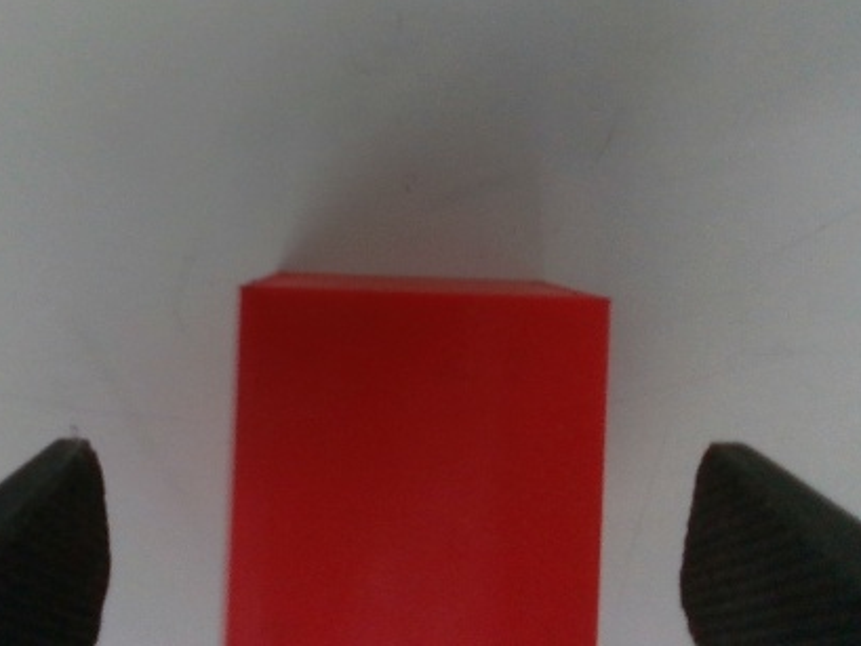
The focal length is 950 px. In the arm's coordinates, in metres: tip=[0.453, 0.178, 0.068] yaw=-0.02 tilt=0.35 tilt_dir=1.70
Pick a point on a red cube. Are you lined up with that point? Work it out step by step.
Red cube: at (422, 384)
Where the gripper would land: (394, 508)
Error right in the picture ≈ 0.003 m
Error up in the picture ≈ 0.016 m
Picture right, in the arm's axes = (cos(yaw), sin(yaw)) = (cos(-0.02), sin(-0.02)) = (1.000, -0.020)
Picture up, in the arm's axes = (-sin(yaw), cos(yaw)) = (0.020, 1.000)
Move = error right × picture right + error up × picture up = 0.003 × (1.000, -0.020) + 0.016 × (0.020, 1.000) = (0.003, 0.016) m
Target = tip + move = (0.453, 0.178) + (0.003, 0.016) = (0.456, 0.194) m
Distance to move = √(0.003² + 0.016²) = 0.016 m
Lined up (within 0.02 m)? 0.016 < 0.02, so yes
